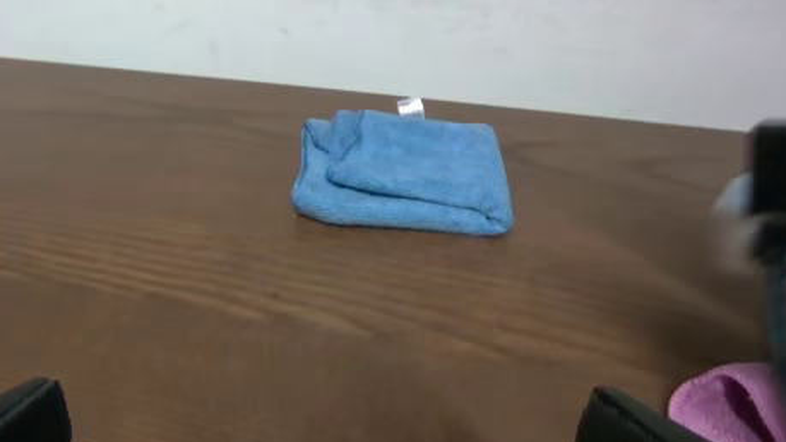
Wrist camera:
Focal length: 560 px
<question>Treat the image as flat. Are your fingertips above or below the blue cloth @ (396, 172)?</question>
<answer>below</answer>
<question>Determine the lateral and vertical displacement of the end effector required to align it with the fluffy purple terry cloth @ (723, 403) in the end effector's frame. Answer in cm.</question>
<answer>right 20.5, down 13.7</answer>
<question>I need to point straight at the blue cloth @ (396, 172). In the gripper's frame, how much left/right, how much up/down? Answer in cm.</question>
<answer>right 5.7, down 8.3</answer>
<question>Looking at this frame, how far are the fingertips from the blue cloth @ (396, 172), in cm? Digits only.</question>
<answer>33.4</answer>
